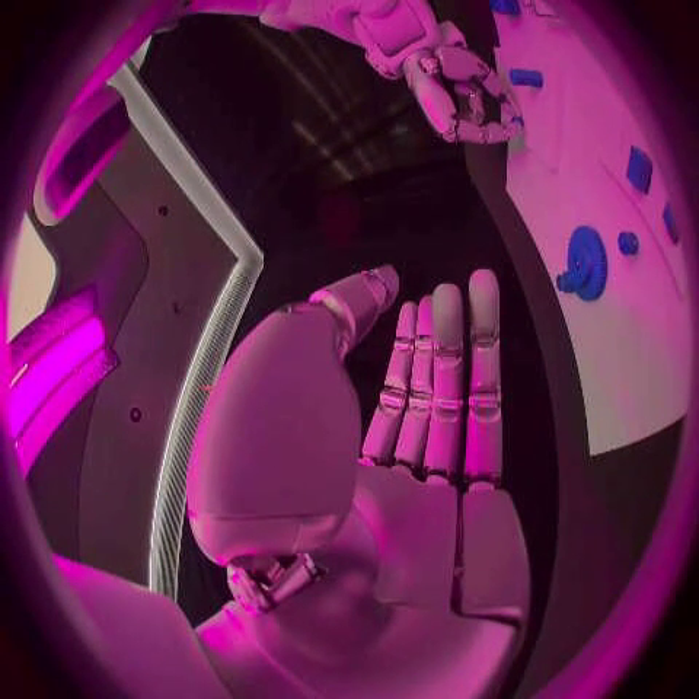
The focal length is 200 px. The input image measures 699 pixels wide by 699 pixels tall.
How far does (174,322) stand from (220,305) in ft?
1.376

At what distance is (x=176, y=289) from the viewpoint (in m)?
1.202

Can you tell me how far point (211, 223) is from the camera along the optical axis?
1.391 meters

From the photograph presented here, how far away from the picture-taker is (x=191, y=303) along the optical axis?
130.2 cm

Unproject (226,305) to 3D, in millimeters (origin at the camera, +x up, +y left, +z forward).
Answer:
(316, 1089, 1496)

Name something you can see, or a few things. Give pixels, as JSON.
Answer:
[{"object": "board", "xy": [612, 335]}]

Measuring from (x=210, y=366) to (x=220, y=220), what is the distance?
1.071 m

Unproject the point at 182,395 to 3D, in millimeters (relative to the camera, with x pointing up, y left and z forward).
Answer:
(-291, 1363, 1232)

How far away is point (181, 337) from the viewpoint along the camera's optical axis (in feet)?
4.066

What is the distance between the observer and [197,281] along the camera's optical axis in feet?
4.372

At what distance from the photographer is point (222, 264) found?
148.4 cm

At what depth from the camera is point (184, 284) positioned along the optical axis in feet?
4.092

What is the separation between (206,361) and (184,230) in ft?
3.096

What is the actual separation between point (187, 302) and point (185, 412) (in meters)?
0.725

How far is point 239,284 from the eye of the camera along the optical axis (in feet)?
5.151
